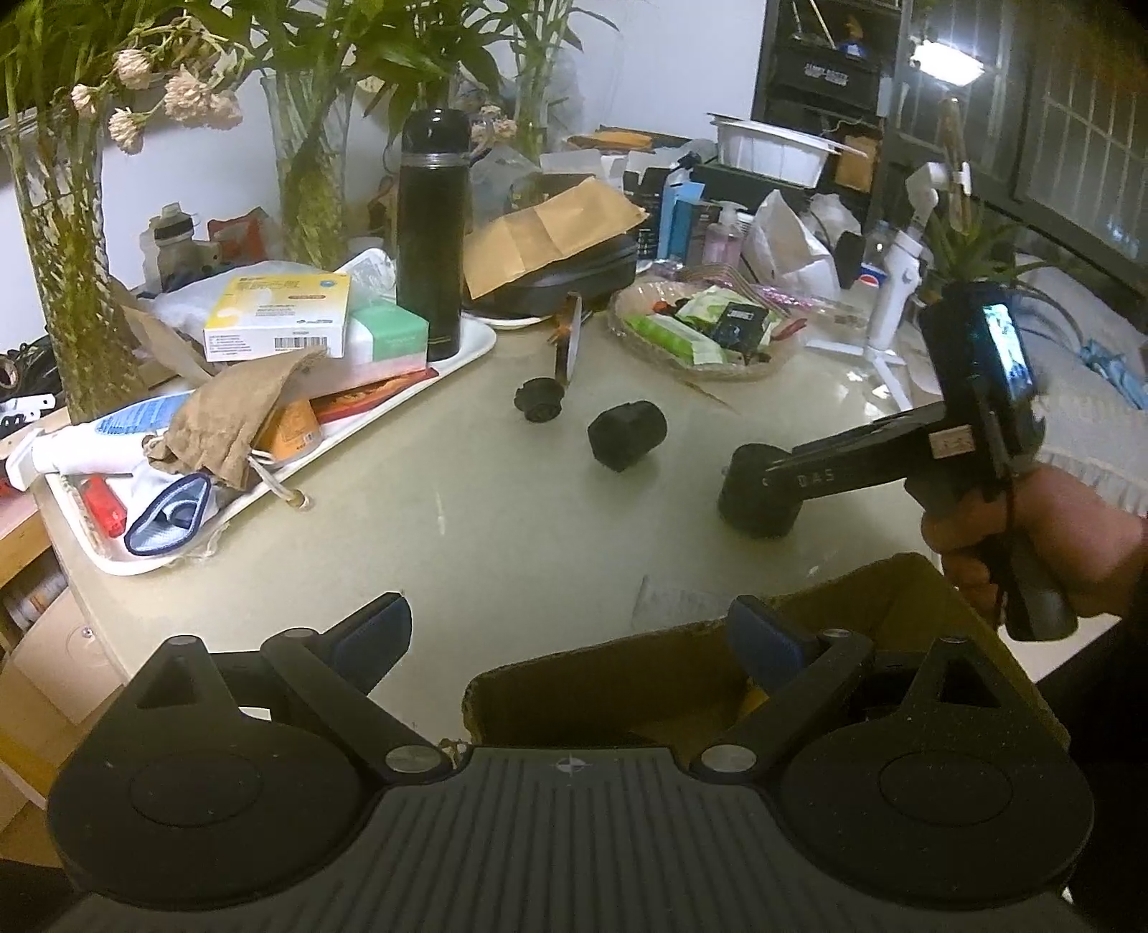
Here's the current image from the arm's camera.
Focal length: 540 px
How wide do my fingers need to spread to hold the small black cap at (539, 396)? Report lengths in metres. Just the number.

0.04

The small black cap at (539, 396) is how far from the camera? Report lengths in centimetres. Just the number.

42

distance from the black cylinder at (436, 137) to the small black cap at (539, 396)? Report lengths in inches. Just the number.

10

